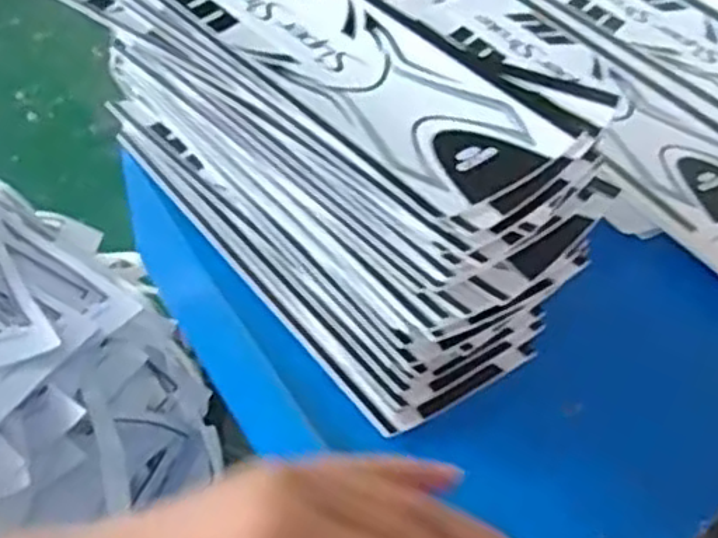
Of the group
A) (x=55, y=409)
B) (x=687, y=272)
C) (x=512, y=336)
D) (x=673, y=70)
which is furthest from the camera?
(x=55, y=409)

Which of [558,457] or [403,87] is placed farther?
[403,87]

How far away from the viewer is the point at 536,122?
400 mm

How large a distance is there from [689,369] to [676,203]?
0.367 ft

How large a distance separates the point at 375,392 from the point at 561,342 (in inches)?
4.06

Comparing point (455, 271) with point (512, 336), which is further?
point (512, 336)

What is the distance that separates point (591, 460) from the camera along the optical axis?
0.389 m

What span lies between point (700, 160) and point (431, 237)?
23.9cm

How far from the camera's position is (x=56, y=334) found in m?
0.704

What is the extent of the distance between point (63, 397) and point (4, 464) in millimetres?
69

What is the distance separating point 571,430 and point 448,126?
152mm

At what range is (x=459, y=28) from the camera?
2.065 ft

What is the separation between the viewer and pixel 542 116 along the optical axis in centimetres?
40.3

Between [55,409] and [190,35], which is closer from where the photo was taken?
[190,35]

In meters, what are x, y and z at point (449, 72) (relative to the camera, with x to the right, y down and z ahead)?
(0.046, -0.101, 0.433)

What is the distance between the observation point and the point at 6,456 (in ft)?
2.068

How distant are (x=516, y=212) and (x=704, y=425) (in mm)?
137

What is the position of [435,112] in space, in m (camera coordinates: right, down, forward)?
(0.037, -0.076, 0.412)

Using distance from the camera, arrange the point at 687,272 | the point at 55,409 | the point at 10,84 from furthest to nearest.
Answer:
the point at 10,84, the point at 55,409, the point at 687,272

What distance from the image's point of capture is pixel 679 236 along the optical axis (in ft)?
1.557

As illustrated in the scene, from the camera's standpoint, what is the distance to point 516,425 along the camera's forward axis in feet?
1.299

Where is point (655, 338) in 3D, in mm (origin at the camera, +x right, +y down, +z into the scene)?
(150, 35, 436)

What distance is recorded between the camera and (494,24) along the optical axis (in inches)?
25.15
